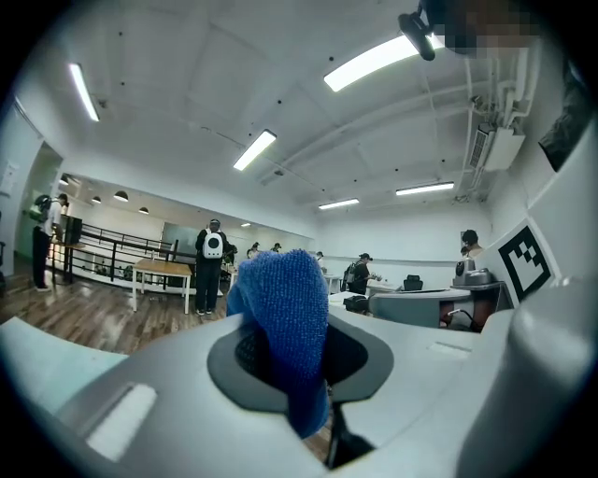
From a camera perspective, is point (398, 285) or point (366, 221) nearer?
point (398, 285)

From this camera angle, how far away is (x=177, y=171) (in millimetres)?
2494

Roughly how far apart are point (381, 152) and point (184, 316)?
4722 millimetres

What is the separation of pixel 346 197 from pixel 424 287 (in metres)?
3.535

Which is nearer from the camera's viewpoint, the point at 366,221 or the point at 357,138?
the point at 357,138

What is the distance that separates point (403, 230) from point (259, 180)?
457.5 centimetres

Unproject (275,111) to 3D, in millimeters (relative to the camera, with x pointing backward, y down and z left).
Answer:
(-1938, -2154, 398)

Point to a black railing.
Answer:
(92, 255)

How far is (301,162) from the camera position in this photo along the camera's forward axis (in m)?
3.010

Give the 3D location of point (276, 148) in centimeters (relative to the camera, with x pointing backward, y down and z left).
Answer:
(-281.5, -194.7, 49.2)

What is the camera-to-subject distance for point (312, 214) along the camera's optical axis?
5.768 metres

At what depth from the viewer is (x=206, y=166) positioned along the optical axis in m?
2.985

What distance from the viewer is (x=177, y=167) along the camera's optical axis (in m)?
2.497

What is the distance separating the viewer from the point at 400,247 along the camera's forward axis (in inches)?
143.65

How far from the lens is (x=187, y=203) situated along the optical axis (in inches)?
107.86

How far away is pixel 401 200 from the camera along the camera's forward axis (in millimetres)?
3622

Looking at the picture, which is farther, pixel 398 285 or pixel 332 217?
pixel 332 217

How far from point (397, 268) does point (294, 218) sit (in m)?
3.778
